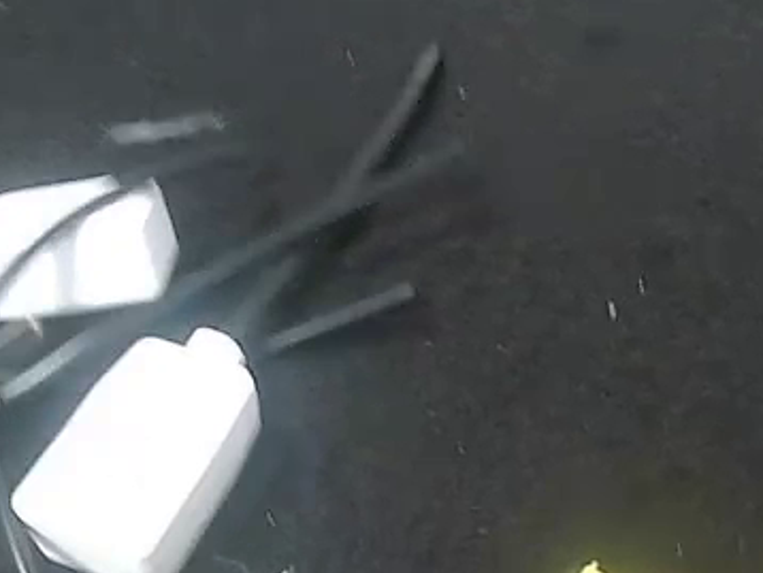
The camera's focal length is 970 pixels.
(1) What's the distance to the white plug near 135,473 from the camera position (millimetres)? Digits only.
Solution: 185
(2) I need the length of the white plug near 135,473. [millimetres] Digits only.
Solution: 58
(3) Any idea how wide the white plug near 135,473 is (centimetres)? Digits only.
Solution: 3.3
